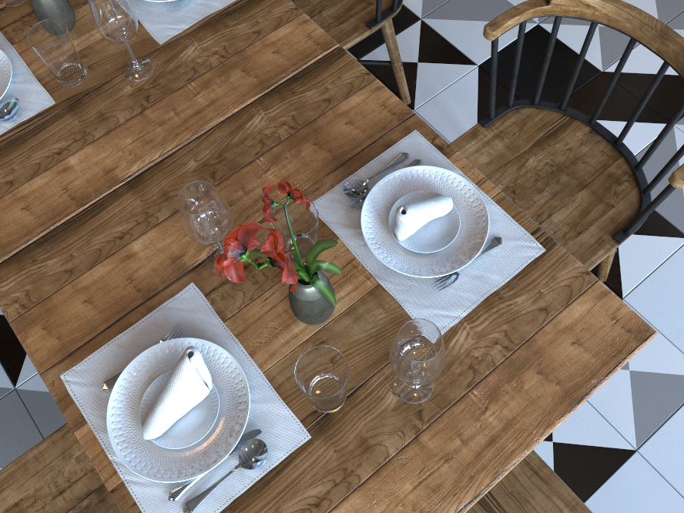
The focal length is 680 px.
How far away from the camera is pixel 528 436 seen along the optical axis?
108cm

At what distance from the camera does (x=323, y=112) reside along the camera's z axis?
138 cm

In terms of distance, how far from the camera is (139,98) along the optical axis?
1.42m

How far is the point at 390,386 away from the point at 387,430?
0.07m

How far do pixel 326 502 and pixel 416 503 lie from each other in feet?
0.45

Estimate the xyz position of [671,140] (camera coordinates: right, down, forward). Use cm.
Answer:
(107, -38, 221)

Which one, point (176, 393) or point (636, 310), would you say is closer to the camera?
point (176, 393)

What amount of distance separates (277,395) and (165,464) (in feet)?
0.67

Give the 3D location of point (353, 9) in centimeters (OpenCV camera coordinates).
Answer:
(3, -70, 190)

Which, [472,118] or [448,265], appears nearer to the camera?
[448,265]

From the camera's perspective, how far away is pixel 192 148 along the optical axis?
4.46 feet

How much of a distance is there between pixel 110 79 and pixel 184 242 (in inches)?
17.6

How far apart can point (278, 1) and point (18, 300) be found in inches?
33.2

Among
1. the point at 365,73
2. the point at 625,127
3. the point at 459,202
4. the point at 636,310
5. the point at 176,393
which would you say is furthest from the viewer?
the point at 636,310

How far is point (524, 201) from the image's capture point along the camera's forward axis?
1.59 metres

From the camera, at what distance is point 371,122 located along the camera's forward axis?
136 centimetres

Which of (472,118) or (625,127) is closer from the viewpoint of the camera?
(625,127)

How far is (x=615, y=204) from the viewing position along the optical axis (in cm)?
158

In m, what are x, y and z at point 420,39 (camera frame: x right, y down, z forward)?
(0.29, -0.79, 2.46)

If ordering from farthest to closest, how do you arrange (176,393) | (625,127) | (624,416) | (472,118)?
1. (472,118)
2. (624,416)
3. (625,127)
4. (176,393)

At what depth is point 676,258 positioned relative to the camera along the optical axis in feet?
6.65

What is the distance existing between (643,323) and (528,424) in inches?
10.6

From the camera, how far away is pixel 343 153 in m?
1.33
